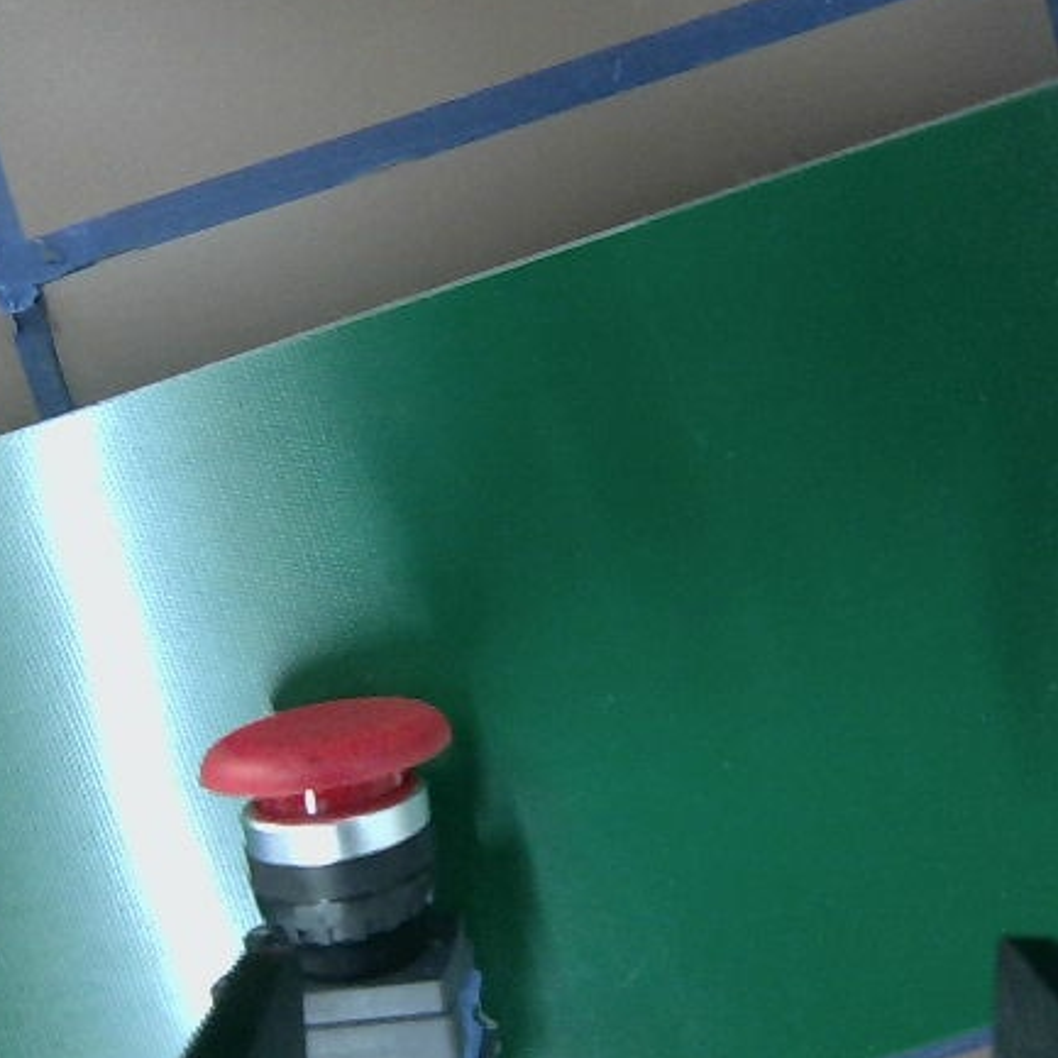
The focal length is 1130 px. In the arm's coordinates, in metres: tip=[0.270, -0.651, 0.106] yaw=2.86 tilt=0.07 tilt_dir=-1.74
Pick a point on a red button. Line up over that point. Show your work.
Red button: pixel (338, 758)
Where the gripper would land: (630, 888)
Offset right in the picture ≈ -0.045 m
Offset up in the picture ≈ 0.027 m
Picture right, in the arm's axes = (cos(yaw), sin(yaw)) = (cos(2.86), sin(2.86)) = (-0.961, 0.278)
Picture up, in the arm's axes = (-sin(yaw), cos(yaw)) = (-0.278, -0.961)
Move = offset right × picture right + offset up × picture up = -0.045 × (-0.961, 0.278) + 0.027 × (-0.278, -0.961) = (0.036, -0.038) m
New position = tip + move = (0.270, -0.651) + (0.036, -0.038) = (0.306, -0.689) m
Distance to move = √(0.036² + (-0.038)²) = 0.052 m
Already lined up (within 0.02 m)? 0.052 ≥ 0.02, so no
